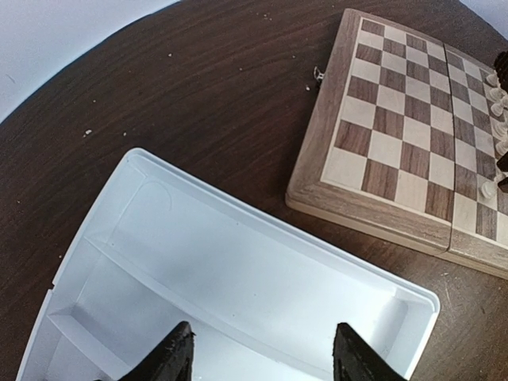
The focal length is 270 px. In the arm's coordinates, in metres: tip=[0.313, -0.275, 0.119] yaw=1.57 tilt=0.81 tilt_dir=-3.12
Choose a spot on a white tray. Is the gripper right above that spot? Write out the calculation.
White tray: pixel (167, 250)
Spot straight below the gripper: (267, 318)
Offset right in the image ≈ -0.083 m
Offset up in the image ≈ 0.052 m
Image right, in the arm's axes = (cos(yaw), sin(yaw)) = (cos(1.57), sin(1.57)) = (0.001, 1.000)
Image up, in the arm's axes = (-sin(yaw), cos(yaw)) = (-1.000, 0.001)
Move = offset right × image right + offset up × image up = -0.083 × (0.001, 1.000) + 0.052 × (-1.000, 0.001) = (-0.052, -0.083) m
New position = tip + move = (0.313, -0.275) + (-0.052, -0.083) = (0.261, -0.358) m
Distance to move = √((-0.052)² + (-0.083)²) = 0.098 m
Lined up (within 0.02 m)? 0.098 ≥ 0.02, so no
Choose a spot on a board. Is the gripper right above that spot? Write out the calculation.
Board: pixel (398, 155)
Spot straight below the gripper: (267, 318)
Offset right in the image ≈ 0.113 m
Offset up in the image ≈ 0.127 m
Image right, in the arm's axes = (cos(yaw), sin(yaw)) = (cos(1.57), sin(1.57)) = (0.001, 1.000)
Image up, in the arm's axes = (-sin(yaw), cos(yaw)) = (-1.000, 0.001)
Move = offset right × image right + offset up × image up = 0.113 × (0.001, 1.000) + 0.127 × (-1.000, 0.001) = (-0.127, 0.113) m
New position = tip + move = (0.313, -0.275) + (-0.127, 0.113) = (0.186, -0.162) m
Distance to move = √((-0.127)² + 0.113²) = 0.170 m
Lined up (within 0.02 m)? 0.170 ≥ 0.02, so no
